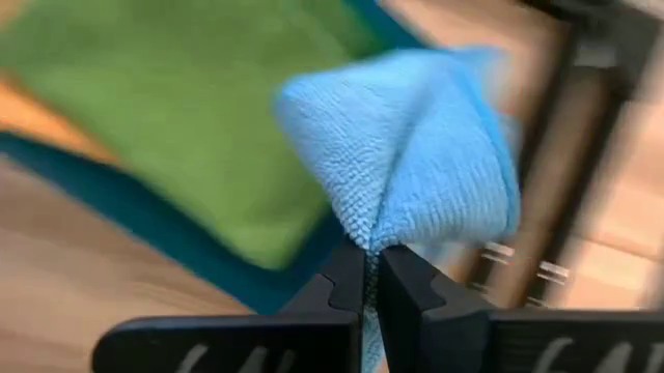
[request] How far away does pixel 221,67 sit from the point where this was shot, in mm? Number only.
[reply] 214
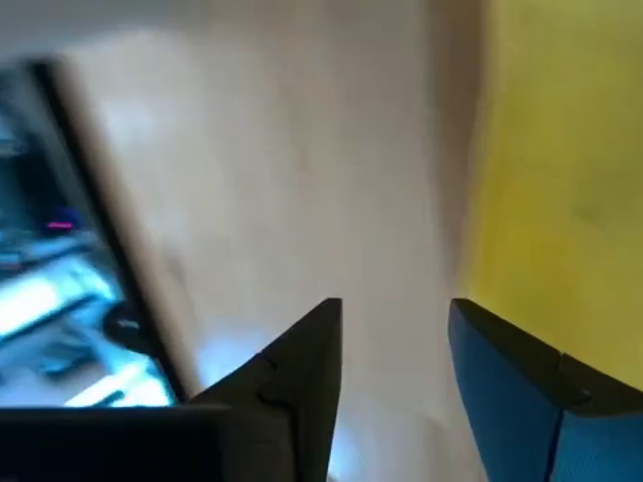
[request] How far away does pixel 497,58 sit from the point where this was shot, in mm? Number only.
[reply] 123
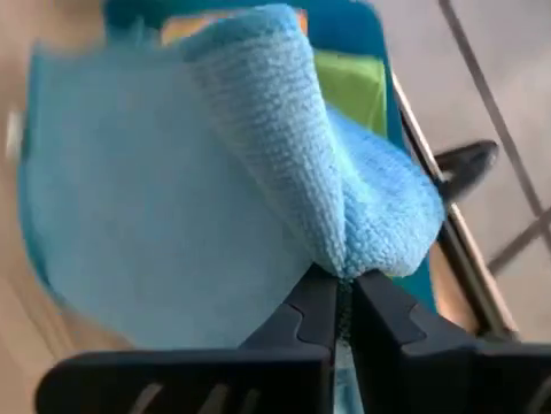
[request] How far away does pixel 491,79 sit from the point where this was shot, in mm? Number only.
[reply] 1635
